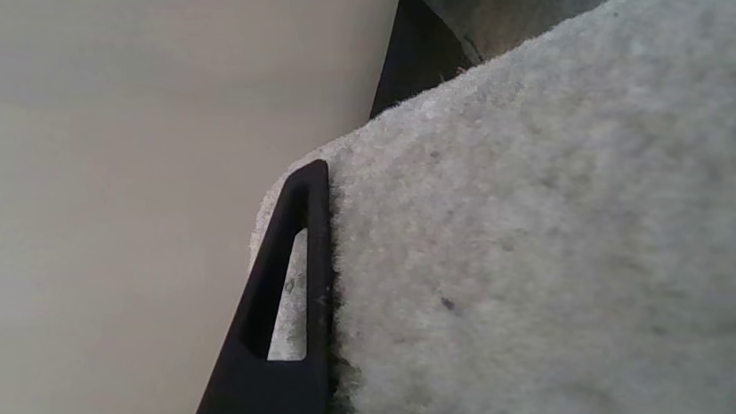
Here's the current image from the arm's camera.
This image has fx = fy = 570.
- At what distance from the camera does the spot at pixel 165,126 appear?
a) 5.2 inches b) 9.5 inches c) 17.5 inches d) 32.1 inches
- b
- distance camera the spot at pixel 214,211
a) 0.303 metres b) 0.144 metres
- a
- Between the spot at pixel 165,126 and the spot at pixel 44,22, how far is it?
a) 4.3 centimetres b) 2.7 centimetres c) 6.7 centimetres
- c
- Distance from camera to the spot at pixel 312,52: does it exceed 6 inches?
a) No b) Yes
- b
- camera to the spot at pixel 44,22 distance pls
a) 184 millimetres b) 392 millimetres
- a
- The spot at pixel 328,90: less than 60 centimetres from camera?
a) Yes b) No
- a
